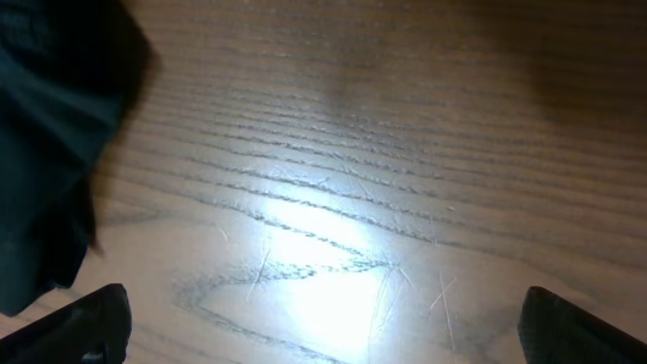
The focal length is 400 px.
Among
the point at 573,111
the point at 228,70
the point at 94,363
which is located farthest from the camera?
the point at 228,70

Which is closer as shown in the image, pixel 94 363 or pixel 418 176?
pixel 94 363

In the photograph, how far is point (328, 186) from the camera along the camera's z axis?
17.1 cm

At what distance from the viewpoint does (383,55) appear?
150mm

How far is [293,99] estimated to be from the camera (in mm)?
163

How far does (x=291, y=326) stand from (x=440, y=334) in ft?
0.23

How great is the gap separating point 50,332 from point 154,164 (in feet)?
0.41

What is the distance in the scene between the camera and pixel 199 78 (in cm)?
16.9

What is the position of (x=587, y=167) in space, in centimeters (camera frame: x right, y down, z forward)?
(9.8, -0.5, 14.6)

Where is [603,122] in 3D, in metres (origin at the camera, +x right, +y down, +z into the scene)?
(0.101, -0.021, 0.140)

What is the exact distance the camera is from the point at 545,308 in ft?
0.27

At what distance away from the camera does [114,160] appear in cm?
19.1

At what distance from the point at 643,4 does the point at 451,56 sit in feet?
0.20

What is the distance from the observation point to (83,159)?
0.18 metres

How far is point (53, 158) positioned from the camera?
176mm

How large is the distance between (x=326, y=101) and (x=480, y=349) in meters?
0.13

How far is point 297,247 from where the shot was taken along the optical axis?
18.3 cm

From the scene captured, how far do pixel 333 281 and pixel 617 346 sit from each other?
0.13 metres

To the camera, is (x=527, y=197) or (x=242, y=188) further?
(x=242, y=188)

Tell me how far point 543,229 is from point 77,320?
15.7 cm

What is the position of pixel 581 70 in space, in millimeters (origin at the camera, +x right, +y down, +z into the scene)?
(91, -39, 137)

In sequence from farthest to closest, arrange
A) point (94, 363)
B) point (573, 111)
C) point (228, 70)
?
point (228, 70)
point (573, 111)
point (94, 363)
